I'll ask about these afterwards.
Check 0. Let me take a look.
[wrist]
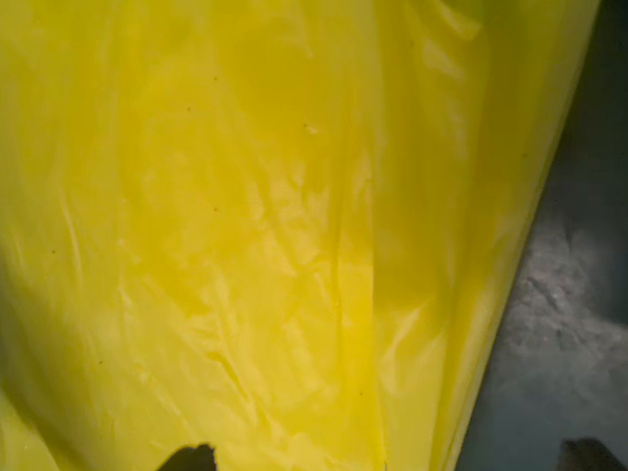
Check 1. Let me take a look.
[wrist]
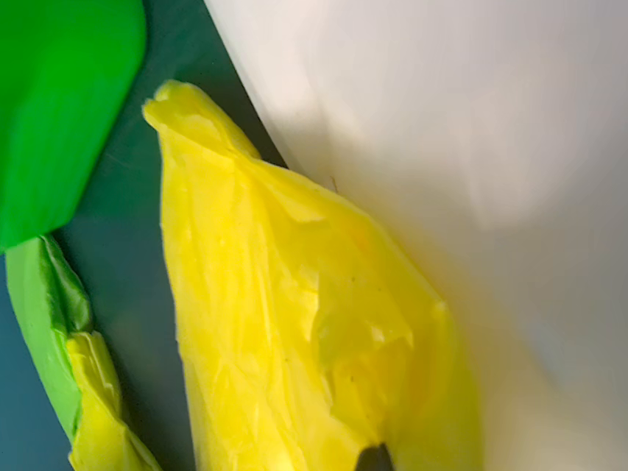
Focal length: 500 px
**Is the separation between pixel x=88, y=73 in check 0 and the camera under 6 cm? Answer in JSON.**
{"result": false}

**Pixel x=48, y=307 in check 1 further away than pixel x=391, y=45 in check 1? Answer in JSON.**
{"result": true}

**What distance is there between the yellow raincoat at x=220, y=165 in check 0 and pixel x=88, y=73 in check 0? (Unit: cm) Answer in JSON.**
{"result_cm": 5.0}

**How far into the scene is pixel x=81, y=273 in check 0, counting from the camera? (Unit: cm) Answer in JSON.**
{"result_cm": 18.7}

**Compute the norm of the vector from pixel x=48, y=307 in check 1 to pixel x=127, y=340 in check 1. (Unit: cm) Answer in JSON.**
{"result_cm": 12.7}

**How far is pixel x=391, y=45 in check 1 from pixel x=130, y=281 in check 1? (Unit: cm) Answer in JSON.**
{"result_cm": 33.8}

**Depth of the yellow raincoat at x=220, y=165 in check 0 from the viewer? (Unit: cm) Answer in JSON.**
{"result_cm": 13.2}

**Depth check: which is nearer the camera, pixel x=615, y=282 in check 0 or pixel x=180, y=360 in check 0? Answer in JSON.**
{"result": "pixel x=615, y=282 in check 0"}

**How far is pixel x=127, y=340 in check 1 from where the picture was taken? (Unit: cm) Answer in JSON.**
{"result_cm": 43.4}

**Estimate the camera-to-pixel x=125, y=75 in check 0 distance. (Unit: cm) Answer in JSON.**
{"result_cm": 13.9}

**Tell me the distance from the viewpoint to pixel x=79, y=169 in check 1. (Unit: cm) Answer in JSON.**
{"result_cm": 38.0}

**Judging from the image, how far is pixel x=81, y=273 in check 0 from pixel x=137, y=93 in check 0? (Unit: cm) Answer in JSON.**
{"result_cm": 7.7}

